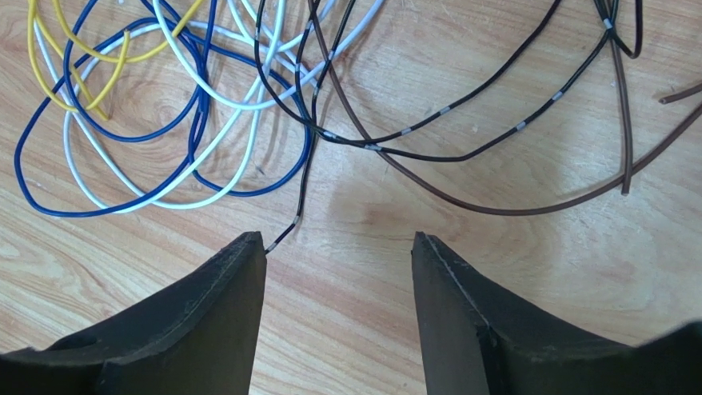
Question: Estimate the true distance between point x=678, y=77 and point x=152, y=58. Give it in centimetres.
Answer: approx. 17.0 centimetres

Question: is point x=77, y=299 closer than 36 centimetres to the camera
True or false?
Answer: true

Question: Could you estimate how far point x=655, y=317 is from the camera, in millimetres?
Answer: approx. 155 millimetres

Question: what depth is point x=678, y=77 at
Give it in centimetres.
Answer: approx. 14.0 centimetres

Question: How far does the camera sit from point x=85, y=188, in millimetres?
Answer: approx. 196 millimetres

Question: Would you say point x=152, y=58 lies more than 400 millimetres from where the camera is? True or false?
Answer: false

